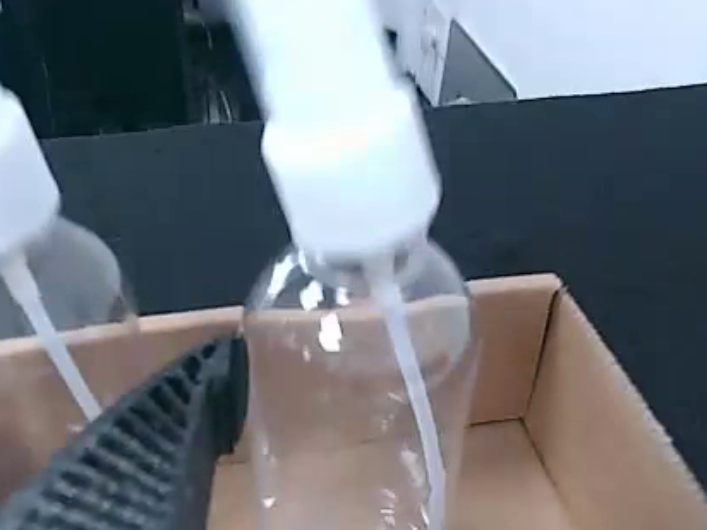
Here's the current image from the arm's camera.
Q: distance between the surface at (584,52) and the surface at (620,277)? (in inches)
That's roughly 22.4 in.

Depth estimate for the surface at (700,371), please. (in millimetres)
The camera is 262 mm from the surface at (700,371).

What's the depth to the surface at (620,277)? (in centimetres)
29.6 cm.

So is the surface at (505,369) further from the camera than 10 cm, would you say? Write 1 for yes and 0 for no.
1

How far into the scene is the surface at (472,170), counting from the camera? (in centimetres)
The surface at (472,170) sits about 36.3 cm away.

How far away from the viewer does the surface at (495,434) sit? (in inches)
Somewhere near 9.1 in.

